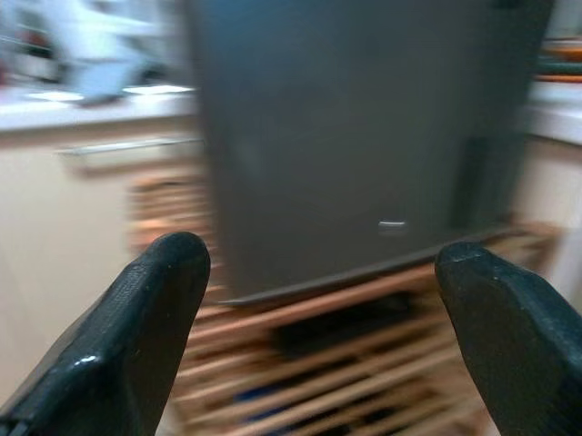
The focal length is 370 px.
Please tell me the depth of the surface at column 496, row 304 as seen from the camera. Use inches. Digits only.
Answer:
3.0
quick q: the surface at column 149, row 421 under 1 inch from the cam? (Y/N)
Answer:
N.
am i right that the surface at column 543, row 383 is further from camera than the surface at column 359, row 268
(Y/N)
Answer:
N.
